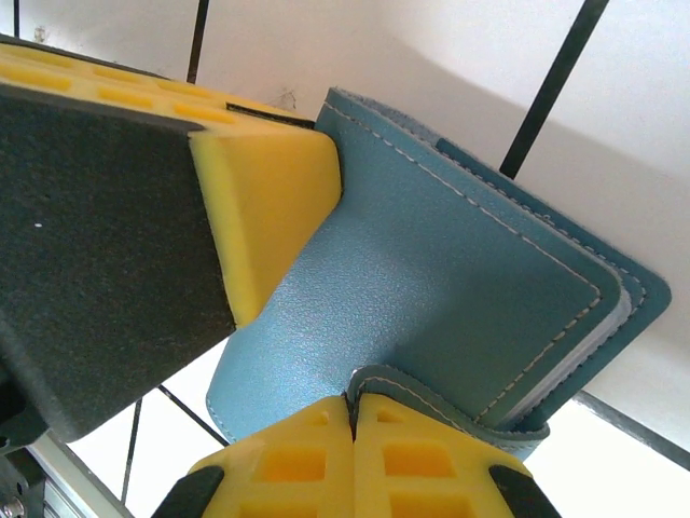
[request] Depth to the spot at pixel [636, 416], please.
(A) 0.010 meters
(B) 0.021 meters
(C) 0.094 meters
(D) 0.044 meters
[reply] C
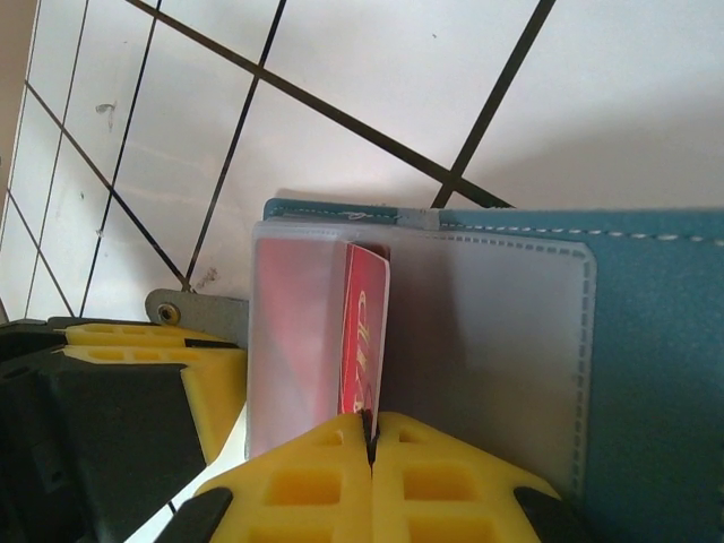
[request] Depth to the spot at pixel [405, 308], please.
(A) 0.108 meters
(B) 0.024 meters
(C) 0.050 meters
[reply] A
